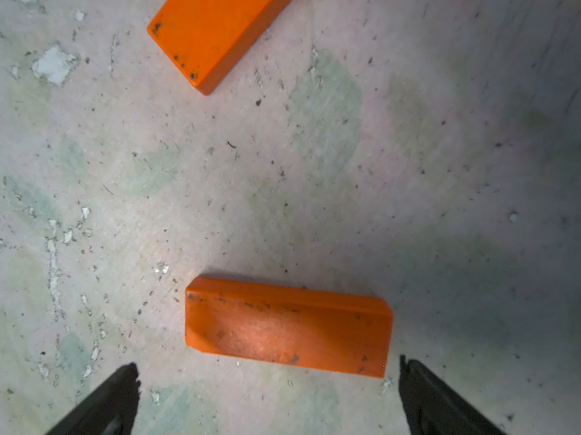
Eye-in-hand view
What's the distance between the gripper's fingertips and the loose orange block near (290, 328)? 1.0 inches from the fingertips.
